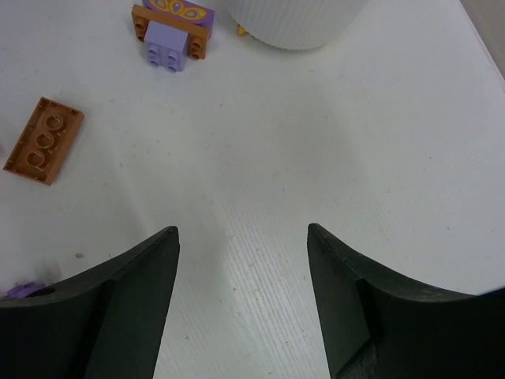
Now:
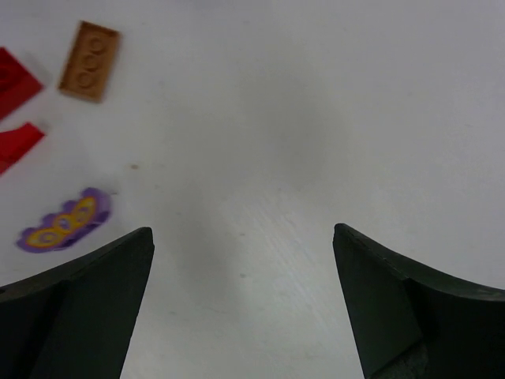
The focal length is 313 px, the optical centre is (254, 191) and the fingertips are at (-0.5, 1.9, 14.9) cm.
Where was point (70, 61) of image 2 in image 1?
[22, 139]
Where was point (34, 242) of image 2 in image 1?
out of view
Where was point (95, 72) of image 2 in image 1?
[49, 151]
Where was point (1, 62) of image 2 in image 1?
out of view
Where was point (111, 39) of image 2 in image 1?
[73, 117]
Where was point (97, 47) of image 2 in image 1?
[55, 126]
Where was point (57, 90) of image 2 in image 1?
[4, 171]
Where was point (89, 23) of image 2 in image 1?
[50, 100]
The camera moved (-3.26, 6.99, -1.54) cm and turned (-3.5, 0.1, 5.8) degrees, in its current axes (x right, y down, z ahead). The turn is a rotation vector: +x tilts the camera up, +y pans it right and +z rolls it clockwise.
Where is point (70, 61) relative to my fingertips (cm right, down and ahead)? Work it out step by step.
Match in image 1: (22, 139)
Lens distortion: small
With the camera's turn undone = (22, 139) rotated by (3.5, -0.1, -5.8) degrees = (14, 143)
Parallax in y = 143 − 61 = 82 px
Pixels from centre = 143 − 191 = -48 px
Depth = (focal length × move down − pixels from centre × move ahead) ÷ parallax = (313 × 6.99 − (-48) × (-1.54)) ÷ 82 = (2187.87 − 73.92) ÷ 82 = 2113.95 ÷ 82 = 25.8 cm
Right of the camera ≈ -15.3 cm
Down from the camera ≈ -11.0 cm
Offset = (right, down, depth) − fingertips = (-15.3, -11.0, 25.8) − (-0.5, 1.9, 14.9) = (-14.8, -12.9, 10.9) cm
Would closing now pinch that exact spot? no
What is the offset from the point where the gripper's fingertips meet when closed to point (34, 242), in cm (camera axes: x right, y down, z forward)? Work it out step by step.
Match in image 1: out of view, so can't triangulate
Depth by eye ≈ 21.0 cm
Right of the camera ≈ -15.0 cm
Down from the camera ≈ 3.5 cm
Offset = (right, down, depth) − fingertips = (-15.0, 3.5, 21.0) − (-0.5, 1.9, 14.9) = (-14.5, 1.6, 6.1) cm
Would closing now pinch that exact spot? no
